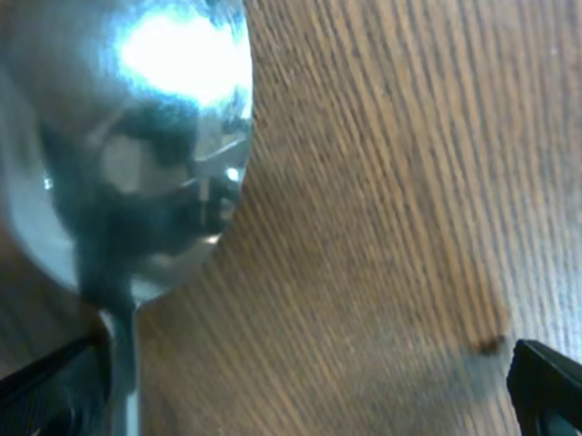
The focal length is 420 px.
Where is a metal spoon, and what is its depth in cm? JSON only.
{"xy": [119, 70], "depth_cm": 6.8}
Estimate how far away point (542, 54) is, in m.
0.072
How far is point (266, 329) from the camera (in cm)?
9.7
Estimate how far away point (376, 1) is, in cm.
6.9
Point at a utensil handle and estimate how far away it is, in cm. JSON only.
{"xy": [124, 399], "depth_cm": 10.1}
